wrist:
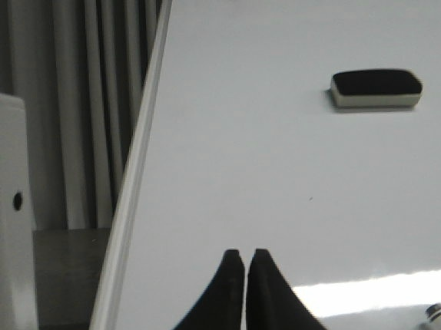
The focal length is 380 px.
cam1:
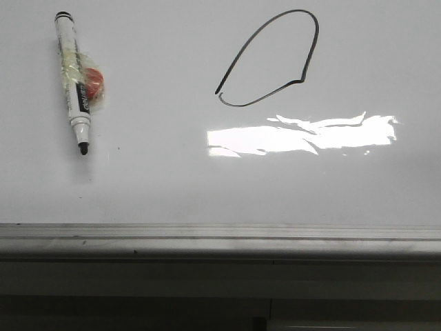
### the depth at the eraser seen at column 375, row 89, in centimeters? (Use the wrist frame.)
Around 49.7 centimeters

